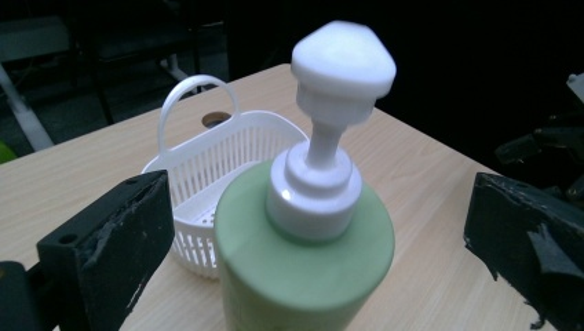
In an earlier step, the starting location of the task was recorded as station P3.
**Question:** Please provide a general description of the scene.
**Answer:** A green bottle with a white pump top stands on a light wooden table between two dark gripper fingers. A white slatted basket with a handle sits behind it. The background beyond the table is mostly dark.

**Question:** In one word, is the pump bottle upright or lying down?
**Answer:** Upright

**Question:** Which one is farther, camera-wise: the green pump bottle located at [303, 254] or the white slatted basket located at [221, 171]?
**Answer:** The white slatted basket

**Question:** Could you check if pixel [13, 174] is closer to the camera than 500 millimeters? True or false?
**Answer:** True

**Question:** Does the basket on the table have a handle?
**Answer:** Yes, it does.

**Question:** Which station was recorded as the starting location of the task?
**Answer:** Station P3

